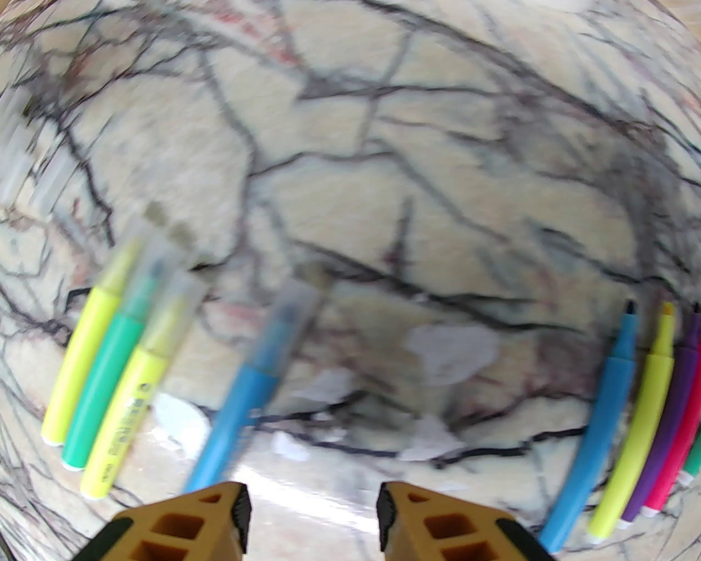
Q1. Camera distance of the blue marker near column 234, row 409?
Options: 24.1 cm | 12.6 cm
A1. 12.6 cm

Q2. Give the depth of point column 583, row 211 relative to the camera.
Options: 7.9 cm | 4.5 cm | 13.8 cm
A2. 13.8 cm

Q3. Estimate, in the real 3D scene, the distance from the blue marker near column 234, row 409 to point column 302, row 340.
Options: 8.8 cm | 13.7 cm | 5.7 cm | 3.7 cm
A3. 3.7 cm

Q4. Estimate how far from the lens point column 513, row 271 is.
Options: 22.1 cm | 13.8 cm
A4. 13.8 cm

